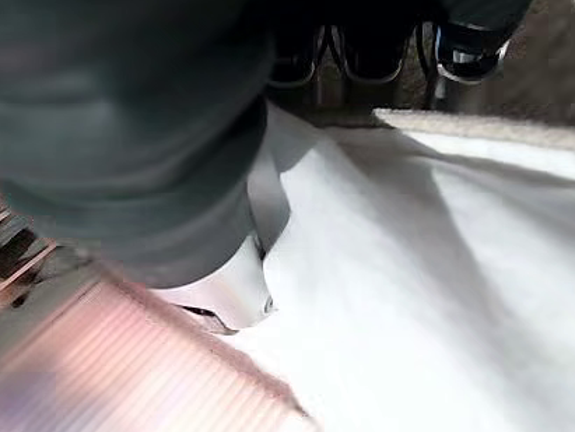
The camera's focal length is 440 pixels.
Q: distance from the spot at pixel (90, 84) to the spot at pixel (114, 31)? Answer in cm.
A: roughly 1.4cm
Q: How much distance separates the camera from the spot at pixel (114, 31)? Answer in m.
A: 0.111m.
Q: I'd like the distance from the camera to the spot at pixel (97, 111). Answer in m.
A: Close to 0.121m.
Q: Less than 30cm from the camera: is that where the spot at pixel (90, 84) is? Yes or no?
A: yes
